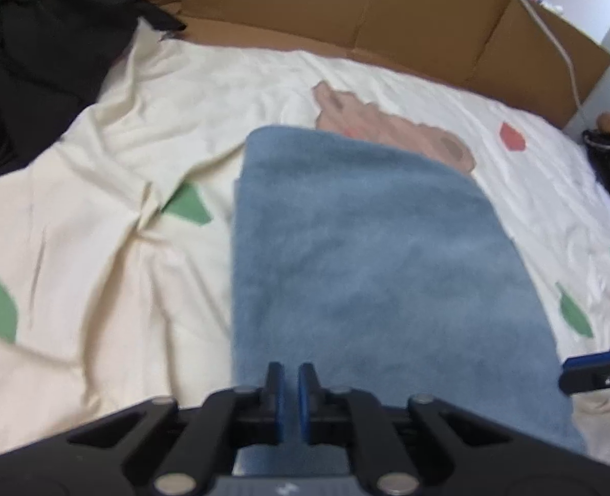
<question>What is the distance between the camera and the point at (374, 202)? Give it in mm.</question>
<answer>267mm.</answer>
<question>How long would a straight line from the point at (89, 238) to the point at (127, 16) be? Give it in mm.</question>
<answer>256mm.</answer>
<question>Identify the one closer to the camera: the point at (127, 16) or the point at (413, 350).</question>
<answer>The point at (413, 350).</answer>
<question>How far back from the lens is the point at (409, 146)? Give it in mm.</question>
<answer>407mm.</answer>
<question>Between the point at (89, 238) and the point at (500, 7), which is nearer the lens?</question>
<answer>The point at (89, 238).</answer>
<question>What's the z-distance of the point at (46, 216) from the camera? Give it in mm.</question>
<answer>239mm.</answer>
